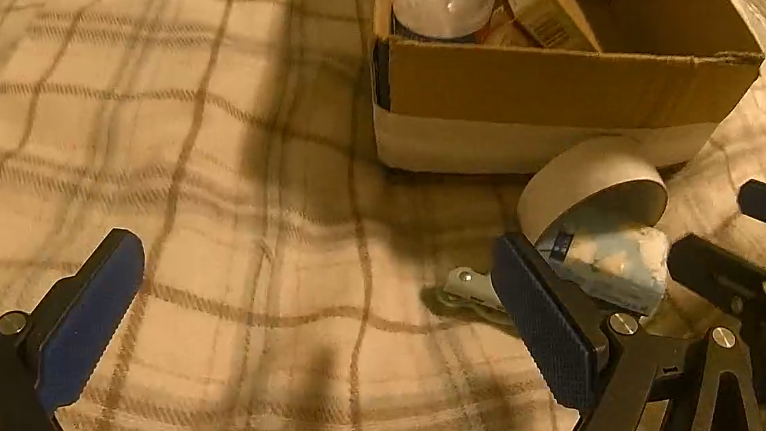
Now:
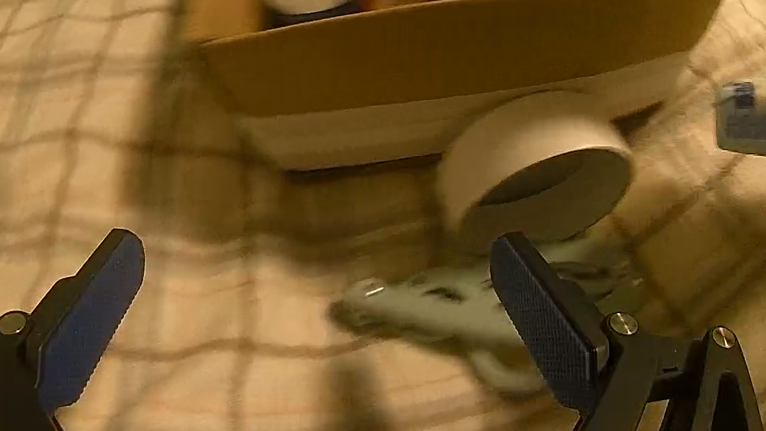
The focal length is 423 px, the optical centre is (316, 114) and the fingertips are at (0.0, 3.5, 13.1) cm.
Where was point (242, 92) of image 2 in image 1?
[397, 90]
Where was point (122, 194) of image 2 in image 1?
[244, 164]
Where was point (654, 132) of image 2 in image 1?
[679, 184]
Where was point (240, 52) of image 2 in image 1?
[407, 56]
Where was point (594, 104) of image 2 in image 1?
[646, 153]
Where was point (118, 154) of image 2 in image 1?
[242, 125]
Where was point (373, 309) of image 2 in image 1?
[465, 294]
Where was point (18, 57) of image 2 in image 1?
[127, 11]
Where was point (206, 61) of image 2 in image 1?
[377, 58]
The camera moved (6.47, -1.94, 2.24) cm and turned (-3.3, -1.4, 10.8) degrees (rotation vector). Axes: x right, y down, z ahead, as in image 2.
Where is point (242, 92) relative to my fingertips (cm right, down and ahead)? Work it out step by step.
Same point in image 1: (397, 90)
Lens distortion: small
Corrected for the turn = (397, 90) rotated by (3.3, 1.4, -10.8) degrees = (400, 49)
Shift in x = 400 - 242 = 158 px
Pixels from centre = 400 - 316 = 84 px
Depth = (focal length * move right - pixels from centre * move ahead) / shift = (423 * 6.47 - 84 * 2.24) / 158 = (2736.81 - 188.16) / 158 = 2548.65 / 158 = 16.1 cm
Right of the camera = (x - centre x) * depth / focal length = (242 - 316) * 16.1 / 423 = -2.8 cm
Down from the camera = (y - centre y) * depth / focal length = (92 - 114) * 16.1 / 423 = -0.8 cm
Offset = (right, down, depth) - fingertips = (-2.8, -0.8, 16.1) - (0.0, 3.5, 13.1) = (-2.8, -4.3, 3.0) cm
Between the fingers? no
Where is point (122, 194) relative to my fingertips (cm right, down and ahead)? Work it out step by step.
Same point in image 1: (244, 164)
Lens distortion: too large to triangulate
Depth ~ 17.6 cm
Right of the camera ~ -8.8 cm
Down from the camera ~ 3.7 cm
Offset = (right, down, depth) - fingertips = (-8.8, 3.7, 17.6) - (0.0, 3.5, 13.1) = (-8.8, 0.2, 4.5) cm
Between the fingers? no
